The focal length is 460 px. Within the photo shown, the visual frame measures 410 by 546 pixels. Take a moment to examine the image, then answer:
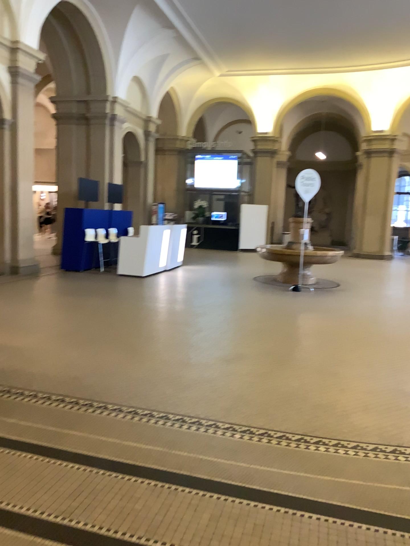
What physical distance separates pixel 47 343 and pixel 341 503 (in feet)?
11.1

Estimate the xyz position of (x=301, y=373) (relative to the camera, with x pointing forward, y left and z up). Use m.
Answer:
(4.39, -0.94, -1.03)

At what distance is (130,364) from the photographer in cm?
441

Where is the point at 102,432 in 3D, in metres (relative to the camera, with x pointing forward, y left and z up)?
(3.07, 0.69, -1.12)

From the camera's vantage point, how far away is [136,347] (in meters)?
4.88

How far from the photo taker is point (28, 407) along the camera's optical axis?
3.40m

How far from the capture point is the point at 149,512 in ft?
7.50

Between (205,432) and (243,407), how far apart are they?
1.80 ft

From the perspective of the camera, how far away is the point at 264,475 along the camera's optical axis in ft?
8.72

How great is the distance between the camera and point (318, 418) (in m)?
3.46

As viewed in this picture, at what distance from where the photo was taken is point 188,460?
278 cm

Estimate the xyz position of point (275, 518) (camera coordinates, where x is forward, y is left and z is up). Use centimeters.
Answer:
(230, -36, -127)

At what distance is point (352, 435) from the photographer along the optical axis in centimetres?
320

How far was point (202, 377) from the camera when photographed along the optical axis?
419 cm

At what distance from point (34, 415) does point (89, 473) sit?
0.89 meters

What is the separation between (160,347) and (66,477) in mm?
2432
